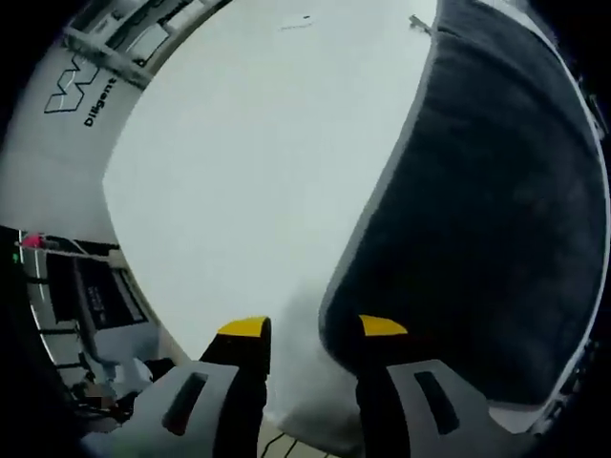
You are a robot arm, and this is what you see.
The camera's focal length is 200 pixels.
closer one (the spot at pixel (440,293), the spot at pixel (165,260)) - The spot at pixel (440,293).
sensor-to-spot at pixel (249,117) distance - 18 centimeters.
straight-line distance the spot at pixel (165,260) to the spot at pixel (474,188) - 32 centimeters.
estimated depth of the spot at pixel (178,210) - 20 centimeters.
